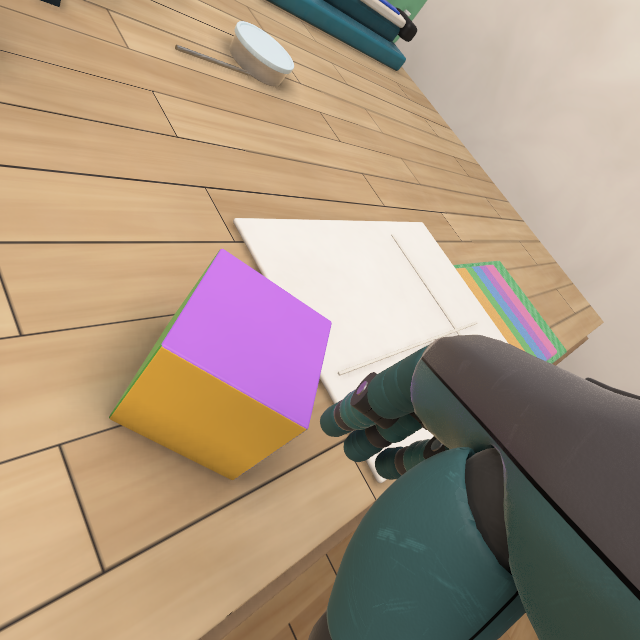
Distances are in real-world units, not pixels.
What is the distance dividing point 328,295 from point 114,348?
0.251 metres

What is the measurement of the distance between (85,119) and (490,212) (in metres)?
1.029

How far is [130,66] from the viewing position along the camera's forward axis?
0.550 m

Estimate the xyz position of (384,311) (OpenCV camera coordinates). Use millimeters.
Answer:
(83, -11, 563)

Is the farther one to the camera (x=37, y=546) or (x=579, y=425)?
(x=37, y=546)

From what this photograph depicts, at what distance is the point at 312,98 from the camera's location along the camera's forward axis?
0.868 meters

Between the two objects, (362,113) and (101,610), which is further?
(362,113)

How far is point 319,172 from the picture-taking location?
703 millimetres

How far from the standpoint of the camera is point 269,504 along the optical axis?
335mm

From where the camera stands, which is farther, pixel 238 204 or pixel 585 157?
pixel 585 157

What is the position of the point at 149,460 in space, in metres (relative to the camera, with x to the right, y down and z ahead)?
(-0.116, 0.096, 0.300)

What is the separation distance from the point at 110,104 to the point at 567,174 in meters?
1.673

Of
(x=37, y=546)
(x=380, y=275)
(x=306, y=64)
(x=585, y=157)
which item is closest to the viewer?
(x=37, y=546)

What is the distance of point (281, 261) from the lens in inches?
19.61

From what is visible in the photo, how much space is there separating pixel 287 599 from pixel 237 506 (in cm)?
91.3

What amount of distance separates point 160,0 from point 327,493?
781mm

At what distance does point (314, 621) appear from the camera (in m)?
1.068

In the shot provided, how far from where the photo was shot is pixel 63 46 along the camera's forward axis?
492mm

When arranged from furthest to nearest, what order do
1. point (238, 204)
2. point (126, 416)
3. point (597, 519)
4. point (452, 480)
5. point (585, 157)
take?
point (585, 157)
point (238, 204)
point (126, 416)
point (452, 480)
point (597, 519)

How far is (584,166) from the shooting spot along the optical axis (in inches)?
63.51

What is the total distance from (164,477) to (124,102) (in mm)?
425

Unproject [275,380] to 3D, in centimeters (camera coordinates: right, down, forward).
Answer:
(-2.8, 3.7, 27.2)

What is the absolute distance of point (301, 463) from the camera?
1.225 ft
